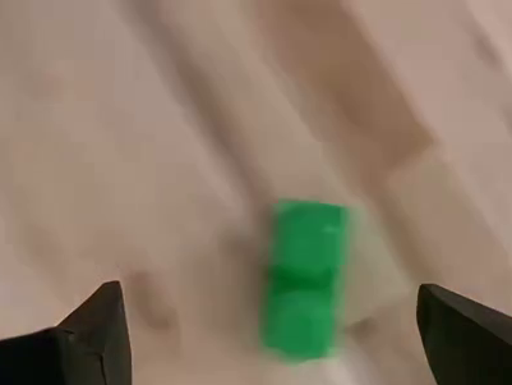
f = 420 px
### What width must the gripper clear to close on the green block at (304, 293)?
2.9 cm or so.

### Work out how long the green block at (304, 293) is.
It measures roughly 6.3 cm.

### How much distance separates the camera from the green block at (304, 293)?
Its depth is about 15.9 cm.

